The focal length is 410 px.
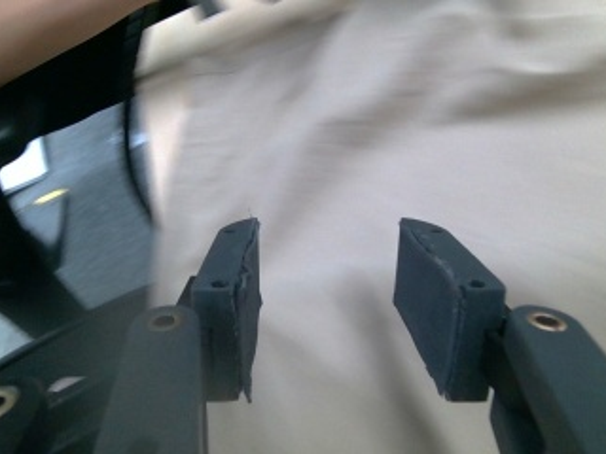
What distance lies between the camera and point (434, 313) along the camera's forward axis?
8.3cm

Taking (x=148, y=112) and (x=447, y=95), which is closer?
(x=447, y=95)

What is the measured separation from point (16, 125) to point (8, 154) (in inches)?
0.73

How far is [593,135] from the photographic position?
0.168m

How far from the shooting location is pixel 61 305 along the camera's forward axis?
0.391 meters

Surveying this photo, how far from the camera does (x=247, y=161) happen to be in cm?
21.3

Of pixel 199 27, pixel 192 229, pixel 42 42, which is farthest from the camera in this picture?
pixel 199 27

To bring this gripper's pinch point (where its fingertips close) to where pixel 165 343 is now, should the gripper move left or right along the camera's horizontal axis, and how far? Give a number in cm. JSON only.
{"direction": "left", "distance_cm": 2.7}

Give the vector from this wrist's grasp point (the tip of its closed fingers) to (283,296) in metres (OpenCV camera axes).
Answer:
(-0.014, 0.021, 0.049)

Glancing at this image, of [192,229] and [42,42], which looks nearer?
[192,229]

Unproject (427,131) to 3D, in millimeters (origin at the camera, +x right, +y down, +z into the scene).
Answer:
(57, -44, 192)

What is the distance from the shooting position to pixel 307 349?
0.482 ft

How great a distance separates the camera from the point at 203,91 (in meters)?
0.267

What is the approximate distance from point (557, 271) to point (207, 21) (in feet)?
0.996

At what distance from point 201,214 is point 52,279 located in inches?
10.30

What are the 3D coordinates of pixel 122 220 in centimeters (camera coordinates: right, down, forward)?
(-54.8, -2.0, 123.0)

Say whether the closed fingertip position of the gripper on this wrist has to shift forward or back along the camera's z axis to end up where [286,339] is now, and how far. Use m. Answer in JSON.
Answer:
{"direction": "forward", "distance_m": 0.038}

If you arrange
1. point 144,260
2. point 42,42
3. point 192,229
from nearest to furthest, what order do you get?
1. point 192,229
2. point 42,42
3. point 144,260

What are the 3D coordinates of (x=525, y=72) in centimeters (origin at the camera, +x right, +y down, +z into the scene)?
(10.3, -7.1, 19.2)

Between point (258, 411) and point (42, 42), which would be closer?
point (258, 411)

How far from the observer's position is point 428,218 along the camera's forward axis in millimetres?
168

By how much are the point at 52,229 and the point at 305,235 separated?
1.339 metres

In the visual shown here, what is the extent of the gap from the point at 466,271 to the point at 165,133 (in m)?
0.218

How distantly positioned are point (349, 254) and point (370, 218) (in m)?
0.019

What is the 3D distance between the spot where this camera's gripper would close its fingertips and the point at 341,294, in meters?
0.049

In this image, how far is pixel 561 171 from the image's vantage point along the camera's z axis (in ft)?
0.536

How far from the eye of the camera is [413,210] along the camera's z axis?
0.564 ft
